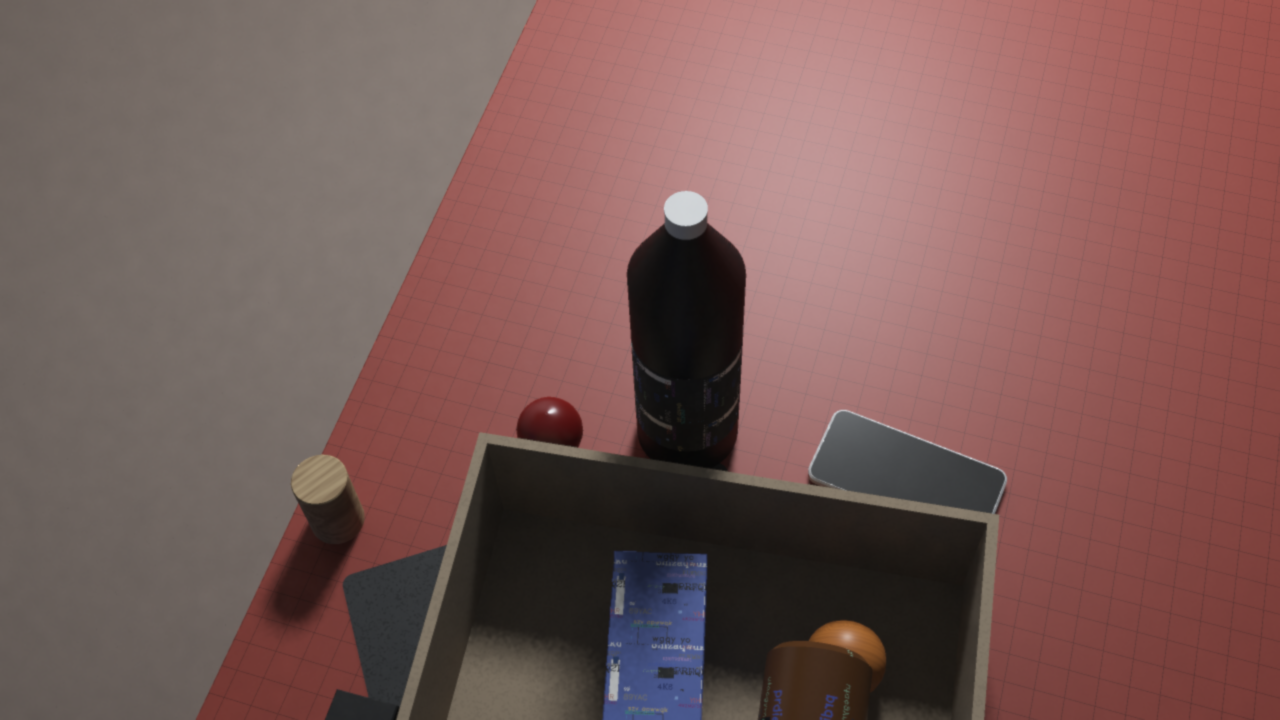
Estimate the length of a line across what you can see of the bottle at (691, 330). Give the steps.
Actual span ≈ 8.4 cm
Endpoints: (630, 330), (742, 330)
Span in the image = 742 - 630 = 112 px
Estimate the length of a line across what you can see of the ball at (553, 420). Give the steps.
Actual span ≈ 5.3 cm
Endpoints: (520, 415), (582, 425)
Span in the image = √((582 - 520)² + (425 - 415)²) = 63 px
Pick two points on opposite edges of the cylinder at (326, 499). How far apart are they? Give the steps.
Actual span ≈ 4.3 cm
Endpoints: (303, 511), (352, 487)
Span in the image = √((352 - 303)² + (511 - 487)²) = 55 px
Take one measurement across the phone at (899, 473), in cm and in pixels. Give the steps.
Actual span ≈ 15.5 cm
Endpoints: (820, 443), (995, 509)
Span in the image = √((995 - 820)² + (509 - 443)²) = 187 px
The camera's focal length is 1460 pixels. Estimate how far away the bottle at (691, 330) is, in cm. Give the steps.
Depth = focal length × actual span / span in the image = 1460 × 8.4 / 112 = 109.5 cm
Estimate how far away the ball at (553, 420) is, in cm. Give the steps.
Depth = focal length × actual span / span in the image = 1460 × 5.3 / 63 = 122.8 cm
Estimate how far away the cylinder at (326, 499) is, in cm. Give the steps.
Depth = focal length × actual span / span in the image = 1460 × 4.3 / 55 = 114.1 cm
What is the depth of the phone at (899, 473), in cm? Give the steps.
Depth = focal length × actual span / span in the image = 1460 × 15.5 / 187 = 121.0 cm
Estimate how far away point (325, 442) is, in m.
2.33
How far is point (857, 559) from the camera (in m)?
1.18
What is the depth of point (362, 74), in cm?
274.6
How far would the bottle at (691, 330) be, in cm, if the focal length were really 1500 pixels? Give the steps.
Depth = focal length × actual span / span in the image = 1500 × 8.4 / 112 = 112.5 cm
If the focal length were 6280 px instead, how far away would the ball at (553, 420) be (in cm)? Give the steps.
Depth = focal length × actual span / span in the image = 6280 × 5.3 / 63 = 528.3 cm
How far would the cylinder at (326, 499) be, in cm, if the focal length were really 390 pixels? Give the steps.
Depth = focal length × actual span / span in the image = 390 × 4.3 / 55 = 30.5 cm
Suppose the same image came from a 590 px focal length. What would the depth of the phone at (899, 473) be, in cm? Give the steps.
Depth = focal length × actual span / span in the image = 590 × 15.5 / 187 = 48.9 cm
